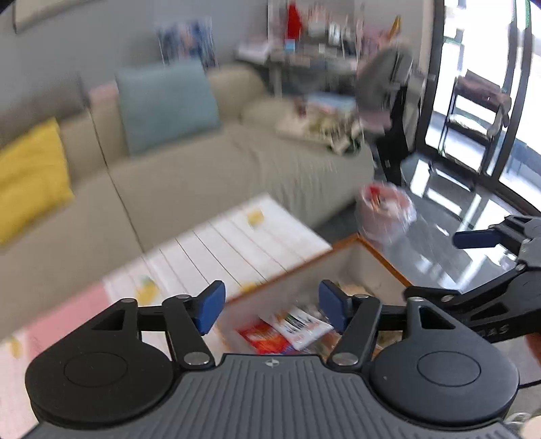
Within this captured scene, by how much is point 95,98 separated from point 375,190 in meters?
1.433

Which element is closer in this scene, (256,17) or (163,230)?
(163,230)

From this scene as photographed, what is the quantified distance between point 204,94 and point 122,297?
3.105ft

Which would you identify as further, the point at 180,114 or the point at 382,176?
the point at 382,176

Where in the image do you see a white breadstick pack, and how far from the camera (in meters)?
[298,326], 0.371 meters

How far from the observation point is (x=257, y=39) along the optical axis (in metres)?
1.306

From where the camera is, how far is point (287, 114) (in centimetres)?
113.8

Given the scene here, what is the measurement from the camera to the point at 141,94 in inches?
34.82

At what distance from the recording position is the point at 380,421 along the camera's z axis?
3.7 cm

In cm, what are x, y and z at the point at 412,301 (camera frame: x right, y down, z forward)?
(5.7, 3.1, 8.8)

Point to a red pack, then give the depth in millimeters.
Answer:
(262, 339), 369 millimeters

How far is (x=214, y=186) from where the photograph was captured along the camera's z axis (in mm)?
763

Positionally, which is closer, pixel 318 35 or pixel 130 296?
pixel 130 296

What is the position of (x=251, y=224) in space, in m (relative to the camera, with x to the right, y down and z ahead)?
(-0.052, -0.002, 0.647)

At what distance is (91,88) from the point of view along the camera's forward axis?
88.5 cm

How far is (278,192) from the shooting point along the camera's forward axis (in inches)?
32.26

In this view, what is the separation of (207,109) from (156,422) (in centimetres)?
118.5

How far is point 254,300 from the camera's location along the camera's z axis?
397 mm

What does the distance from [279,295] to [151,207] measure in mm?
504
